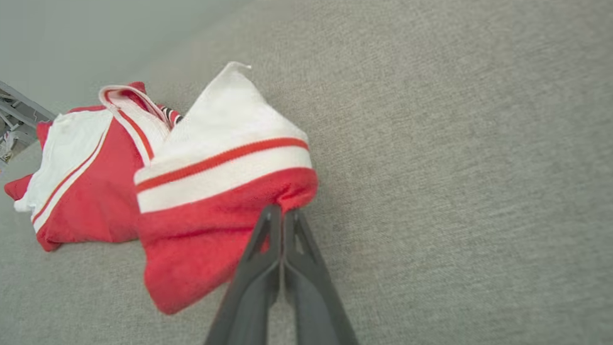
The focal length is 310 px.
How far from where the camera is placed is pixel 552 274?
0.116 meters

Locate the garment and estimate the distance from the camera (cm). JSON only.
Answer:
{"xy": [208, 238], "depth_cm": 12.8}

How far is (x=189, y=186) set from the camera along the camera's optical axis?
128 mm

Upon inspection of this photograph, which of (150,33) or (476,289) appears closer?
(476,289)

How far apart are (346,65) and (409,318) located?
15.0 centimetres

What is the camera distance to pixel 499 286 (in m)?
0.120

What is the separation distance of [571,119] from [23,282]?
401 millimetres

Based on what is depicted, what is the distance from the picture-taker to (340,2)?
245mm

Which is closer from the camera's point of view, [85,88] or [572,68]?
[572,68]

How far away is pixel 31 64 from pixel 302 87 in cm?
68.0

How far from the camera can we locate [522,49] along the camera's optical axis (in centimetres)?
16.3

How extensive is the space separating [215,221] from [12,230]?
1.129ft

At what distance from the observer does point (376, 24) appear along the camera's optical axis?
0.700 feet

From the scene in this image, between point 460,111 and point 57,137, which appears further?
point 57,137

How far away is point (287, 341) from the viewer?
138 mm

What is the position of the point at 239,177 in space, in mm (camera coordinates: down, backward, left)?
(2, -125, 28)

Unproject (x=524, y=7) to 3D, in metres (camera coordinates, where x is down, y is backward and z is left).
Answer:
(-0.086, -0.175, -0.114)

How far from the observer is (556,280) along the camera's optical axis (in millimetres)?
115
